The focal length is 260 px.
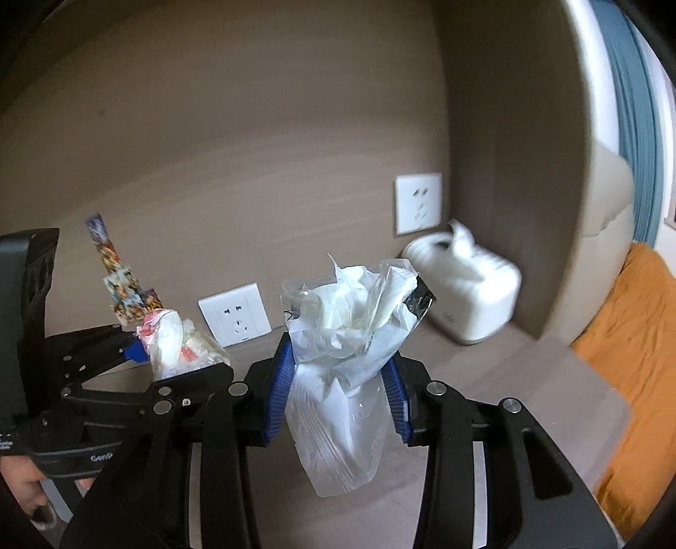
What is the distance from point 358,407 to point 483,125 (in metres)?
0.365

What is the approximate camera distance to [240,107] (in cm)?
22.9

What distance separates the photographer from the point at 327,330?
0.095 meters

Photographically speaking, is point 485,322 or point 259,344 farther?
point 259,344

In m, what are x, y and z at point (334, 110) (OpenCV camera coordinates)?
(-0.002, -0.202, 0.268)

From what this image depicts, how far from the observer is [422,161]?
13.43 inches

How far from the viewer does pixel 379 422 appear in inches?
4.46

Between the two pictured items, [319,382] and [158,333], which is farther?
[158,333]

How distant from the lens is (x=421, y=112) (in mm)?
303

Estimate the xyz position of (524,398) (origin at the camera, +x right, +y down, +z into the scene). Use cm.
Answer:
(21.8, 13.9, 21.8)

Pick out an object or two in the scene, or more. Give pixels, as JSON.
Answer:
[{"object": "clear wrapper", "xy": [347, 338]}]

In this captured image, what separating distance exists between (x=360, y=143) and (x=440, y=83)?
17.7 centimetres

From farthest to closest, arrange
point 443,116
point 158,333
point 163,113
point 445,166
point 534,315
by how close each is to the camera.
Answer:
point 445,166 → point 443,116 → point 534,315 → point 163,113 → point 158,333

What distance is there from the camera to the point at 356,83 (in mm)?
258

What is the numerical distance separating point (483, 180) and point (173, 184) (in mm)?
402

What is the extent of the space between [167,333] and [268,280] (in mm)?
211

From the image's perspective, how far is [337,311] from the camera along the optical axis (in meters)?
0.100

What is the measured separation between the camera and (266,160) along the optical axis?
0.271m
